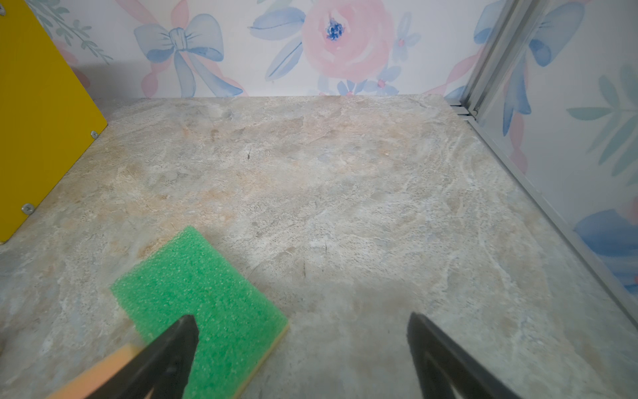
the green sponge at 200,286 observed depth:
16.1 centimeters
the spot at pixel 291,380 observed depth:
14.3 centimeters
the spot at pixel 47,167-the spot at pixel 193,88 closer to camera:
the spot at pixel 47,167
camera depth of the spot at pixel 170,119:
34.8 centimeters
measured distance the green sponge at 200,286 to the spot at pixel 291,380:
8.5 centimeters
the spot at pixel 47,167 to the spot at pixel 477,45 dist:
61.3 centimeters
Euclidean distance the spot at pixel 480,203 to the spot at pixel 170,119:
42.5 centimeters
